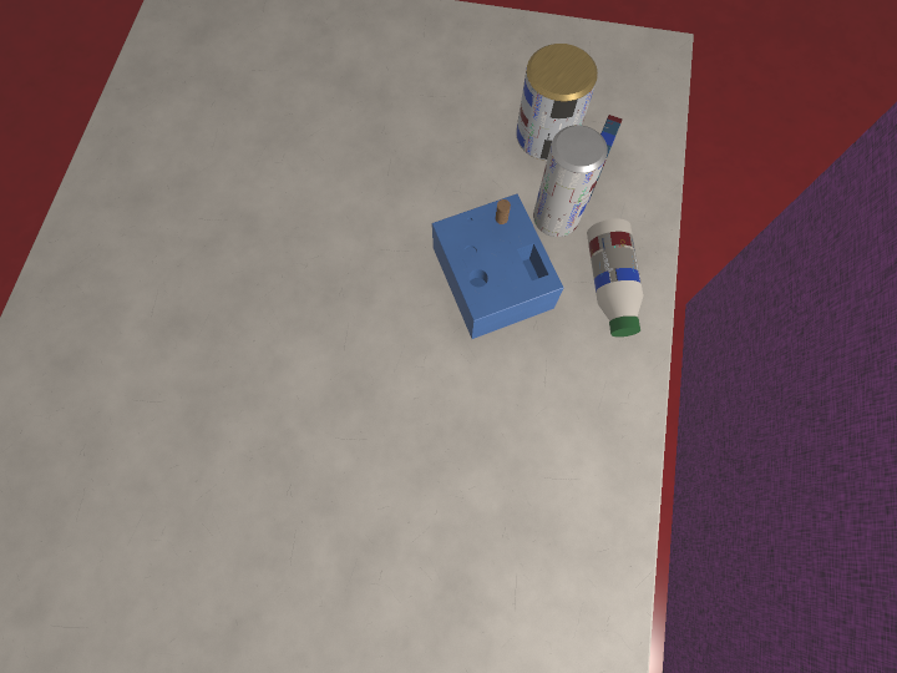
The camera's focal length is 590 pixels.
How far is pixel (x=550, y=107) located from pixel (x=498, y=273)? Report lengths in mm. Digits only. 185
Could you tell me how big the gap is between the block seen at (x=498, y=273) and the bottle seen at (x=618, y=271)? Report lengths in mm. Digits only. 42
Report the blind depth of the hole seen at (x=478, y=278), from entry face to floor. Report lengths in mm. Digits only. 21
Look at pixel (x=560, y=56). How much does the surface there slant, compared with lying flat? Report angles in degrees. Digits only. 0
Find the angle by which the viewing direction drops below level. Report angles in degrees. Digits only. 72
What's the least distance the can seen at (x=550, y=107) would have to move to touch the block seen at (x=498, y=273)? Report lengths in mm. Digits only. 87
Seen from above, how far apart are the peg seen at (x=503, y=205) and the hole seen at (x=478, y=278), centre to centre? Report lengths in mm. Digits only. 72
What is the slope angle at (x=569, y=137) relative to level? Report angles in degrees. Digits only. 0
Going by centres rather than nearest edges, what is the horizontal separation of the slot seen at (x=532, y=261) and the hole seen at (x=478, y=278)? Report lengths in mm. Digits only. 58
